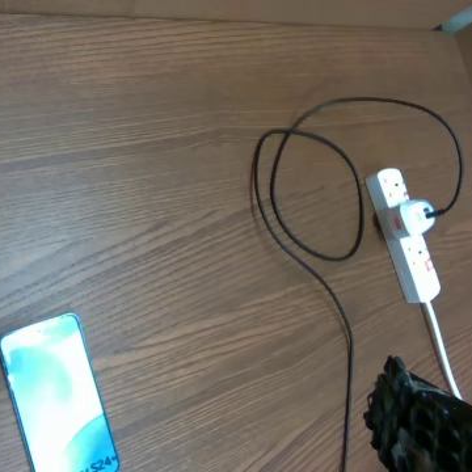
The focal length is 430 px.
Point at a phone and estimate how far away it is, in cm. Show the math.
Pixel: (62, 418)
Edge pixels: (16, 414), (97, 390)
Apparent size = √((97 − 16)² + (414 − 390)²) = 84 px
Physical size ≈ 7.5 cm
Distance from the camera = focal length × physical size ÷ apparent size = 430 × 7.5 ÷ 84 = 38.4 cm
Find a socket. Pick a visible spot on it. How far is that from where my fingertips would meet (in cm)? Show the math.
Where the fingertips would meet: pixel (174, 387), depth ≈ 9.5 cm
Socket: pixel (384, 184), depth ≈ 64.2 cm
Forward = object depth − fingertip depth = 64.2 − 9.5 = 54.7 cm
Right of the fingertips ≈ 31.3 cm
Down from the fingertips ≈ -11.4 cm
Total distance = √(forward² + right² + down²) = √(54.7² + 31.3² + (-11.4)²) = 64.0 cm
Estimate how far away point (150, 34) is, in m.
0.532
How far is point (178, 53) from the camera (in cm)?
54.7
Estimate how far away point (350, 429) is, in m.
0.553
